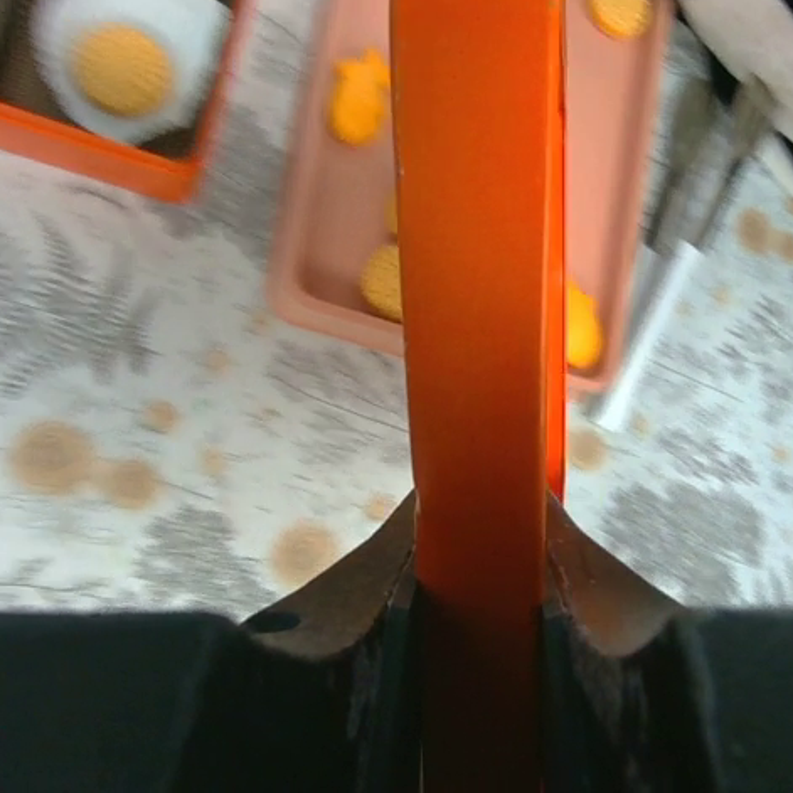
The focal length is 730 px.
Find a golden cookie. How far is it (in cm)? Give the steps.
Position in the image: (123, 69)
Opposite edges: (103, 109), (142, 30)
Apparent size = √((142 - 103)² + (109 - 30)²) = 88 px
Actual size ≈ 5.0 cm
Depth = focal length × actual size / apparent size = 730 × 5.0 / 88 = 41.5 cm
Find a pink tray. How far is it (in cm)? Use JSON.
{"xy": [332, 233], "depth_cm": 43.0}
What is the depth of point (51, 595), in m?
0.377
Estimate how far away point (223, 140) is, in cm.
42.4
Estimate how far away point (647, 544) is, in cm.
53.9
